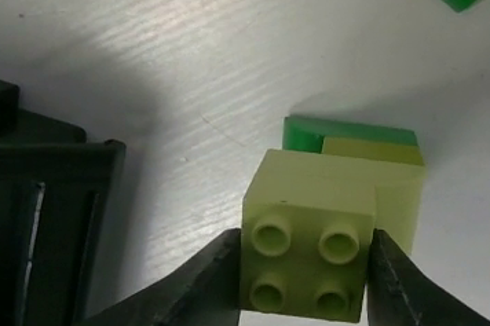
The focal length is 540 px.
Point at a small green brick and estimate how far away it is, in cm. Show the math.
Pixel: (354, 147)
Edge pixels: (324, 144), (421, 156)
Size in the image = √((421 − 324)² + (156 − 144)²) = 98 px
Actual size ≈ 3.3 cm
Depth = focal length × actual size / size in the image = 540 × 3.3 / 98 = 18.2 cm
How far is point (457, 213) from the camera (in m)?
0.20
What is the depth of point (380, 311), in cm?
10.0
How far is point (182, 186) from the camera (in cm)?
21.2
